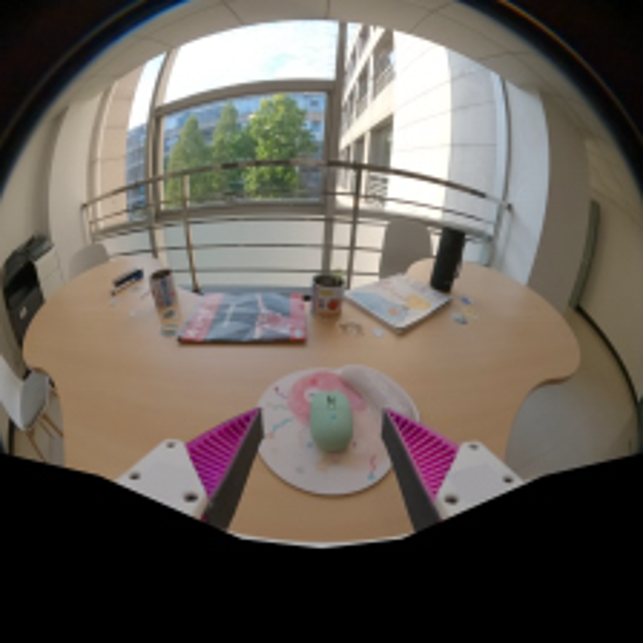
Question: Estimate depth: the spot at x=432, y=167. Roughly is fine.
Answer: About 1.8 m

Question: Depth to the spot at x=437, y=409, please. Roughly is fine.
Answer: About 0.4 m

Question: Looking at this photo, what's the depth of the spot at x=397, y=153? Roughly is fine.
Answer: About 1.7 m

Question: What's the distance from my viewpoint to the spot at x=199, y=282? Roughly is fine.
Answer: About 2.0 m

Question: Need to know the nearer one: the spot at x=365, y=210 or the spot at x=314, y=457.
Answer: The spot at x=314, y=457

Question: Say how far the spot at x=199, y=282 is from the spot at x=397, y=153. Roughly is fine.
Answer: About 2.1 m

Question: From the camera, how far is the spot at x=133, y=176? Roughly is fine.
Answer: About 1.5 m

